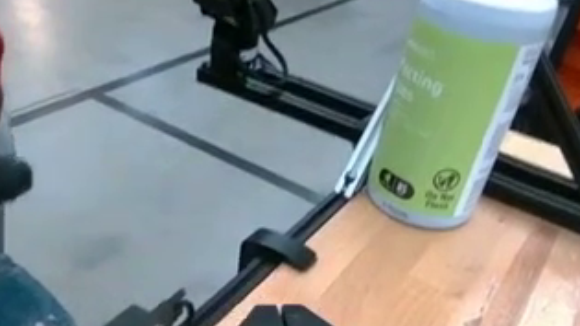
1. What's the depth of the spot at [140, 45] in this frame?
299.8 centimetres
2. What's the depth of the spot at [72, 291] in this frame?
151.1 centimetres
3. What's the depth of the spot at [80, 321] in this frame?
143.0 centimetres
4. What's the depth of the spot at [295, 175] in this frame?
218.1 centimetres
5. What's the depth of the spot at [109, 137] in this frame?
221.7 centimetres
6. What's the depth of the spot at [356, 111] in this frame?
73.1 centimetres
